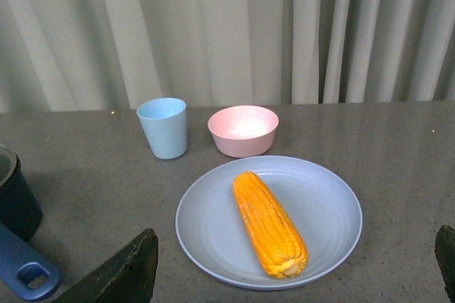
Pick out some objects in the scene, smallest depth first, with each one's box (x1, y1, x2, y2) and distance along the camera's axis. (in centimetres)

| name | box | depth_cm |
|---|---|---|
| yellow corn cob | [233, 171, 308, 279] | 34.1 |
| light blue plate | [176, 156, 363, 290] | 43.3 |
| light blue cup | [137, 98, 187, 160] | 50.9 |
| pink bowl | [208, 106, 279, 158] | 61.8 |

